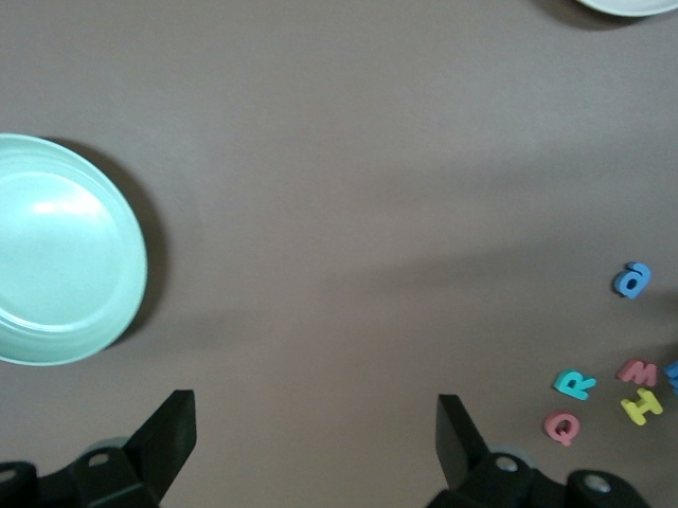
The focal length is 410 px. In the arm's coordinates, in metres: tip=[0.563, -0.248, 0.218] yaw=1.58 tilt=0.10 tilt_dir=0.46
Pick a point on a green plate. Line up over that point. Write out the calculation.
Green plate: at (64, 265)
Where the gripper would land: (320, 281)
Offset right in the picture ~ -0.230 m
Offset up in the picture ~ 0.023 m
Picture right, in the arm's axes = (cos(yaw), sin(yaw)) = (cos(1.58), sin(1.58)) = (-0.009, 1.000)
Picture up, in the arm's axes = (-sin(yaw), cos(yaw)) = (-1.000, -0.009)
Move = offset right * picture right + offset up * picture up = -0.230 * (-0.009, 1.000) + 0.023 * (-1.000, -0.009) = (-0.021, -0.230) m
Target = tip + move = (0.563, -0.248) + (-0.021, -0.230) = (0.542, -0.478) m
Distance to move = sqrt((-0.021)**2 + (-0.230)**2) = 0.231 m
Lined up before moving (within 0.02 m)? 0.231 >= 0.02, so no
